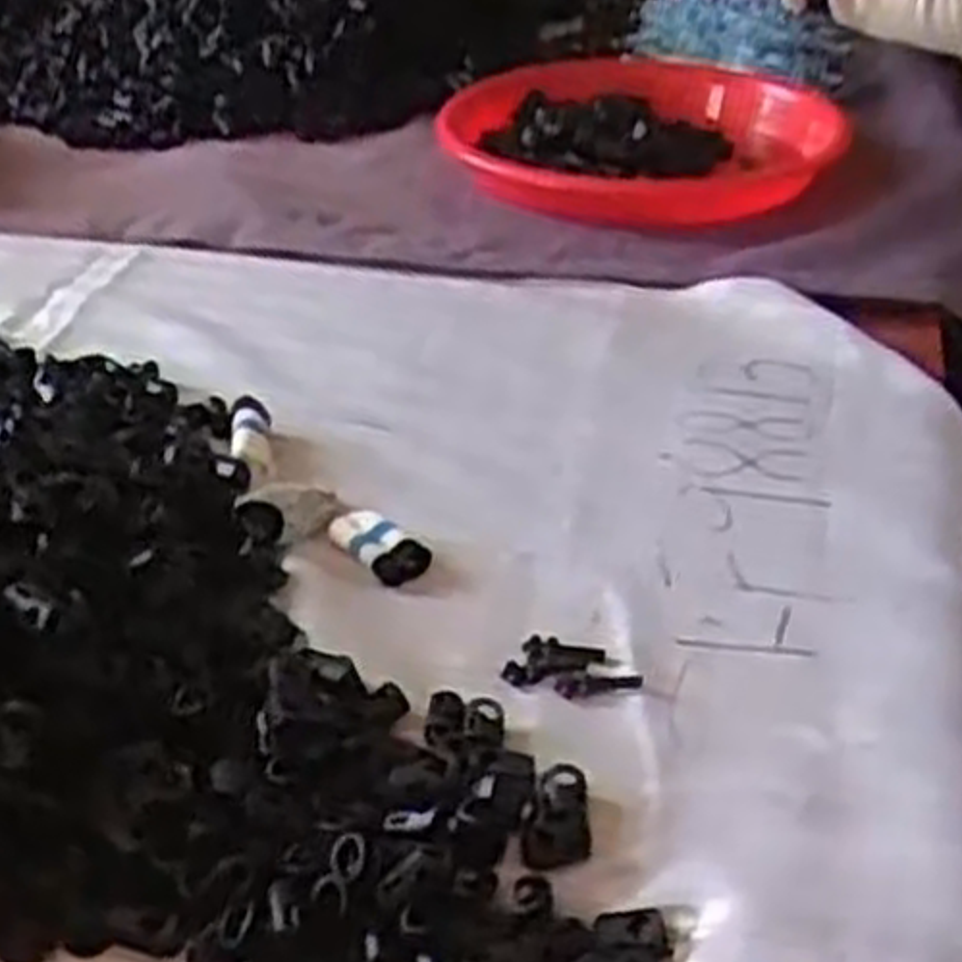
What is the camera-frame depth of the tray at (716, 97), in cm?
76.9
